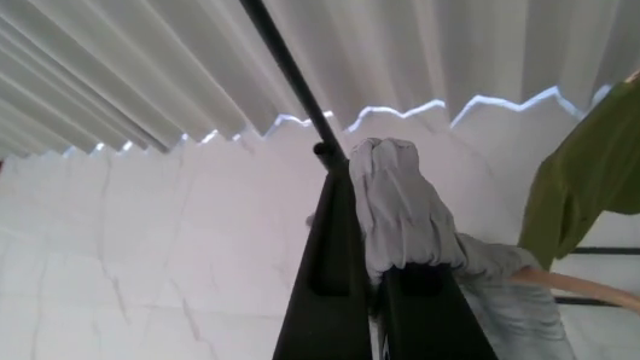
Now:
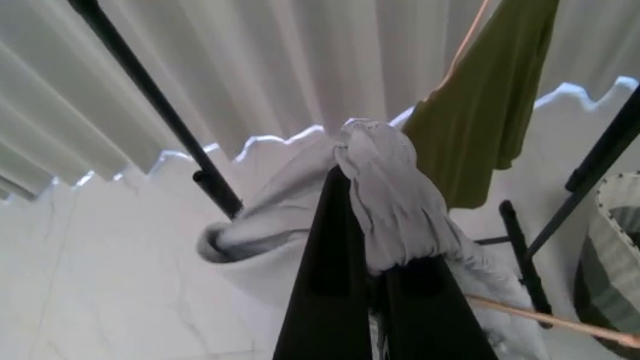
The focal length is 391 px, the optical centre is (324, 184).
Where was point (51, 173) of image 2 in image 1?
[181, 129]
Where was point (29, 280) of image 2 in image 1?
[159, 224]
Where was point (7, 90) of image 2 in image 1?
[152, 51]
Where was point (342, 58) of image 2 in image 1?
[478, 25]
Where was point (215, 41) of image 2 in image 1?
[341, 5]
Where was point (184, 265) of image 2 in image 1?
[290, 229]
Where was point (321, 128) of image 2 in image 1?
[442, 104]
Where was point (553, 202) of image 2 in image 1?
out of view
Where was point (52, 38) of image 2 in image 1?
[191, 2]
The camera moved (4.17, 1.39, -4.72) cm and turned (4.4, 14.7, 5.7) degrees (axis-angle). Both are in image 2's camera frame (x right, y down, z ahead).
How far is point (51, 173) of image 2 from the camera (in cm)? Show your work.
Same point in image 1: (181, 129)
Lens distortion: small
With the camera's turn undone = (181, 129) rotated by (-4.4, -14.7, -5.7) degrees = (50, 176)
Shift in y = 176 - 173 = 3 px, too small to triangulate
Depth by eye ≈ 160.9 cm
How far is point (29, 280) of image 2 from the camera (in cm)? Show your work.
Same point in image 1: (159, 224)
Lens distortion: small
With the camera's turn undone = (159, 224) rotated by (-4.4, -14.7, -5.7) degrees = (27, 289)
Shift in y = 289 - 280 = 9 px, too small to triangulate
Depth by eye ≈ 148.8 cm
